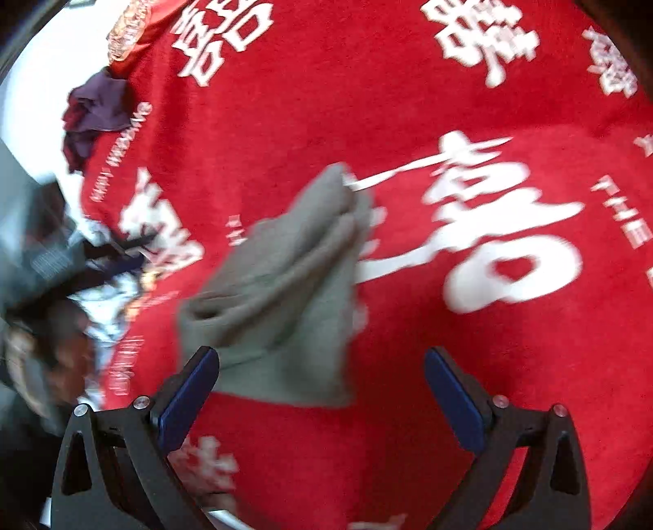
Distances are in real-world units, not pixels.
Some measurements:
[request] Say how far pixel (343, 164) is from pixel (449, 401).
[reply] About 37.5 centimetres
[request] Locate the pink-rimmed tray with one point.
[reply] I can't find the pink-rimmed tray in this picture.
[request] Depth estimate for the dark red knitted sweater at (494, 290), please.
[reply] I don't see a dark red knitted sweater.
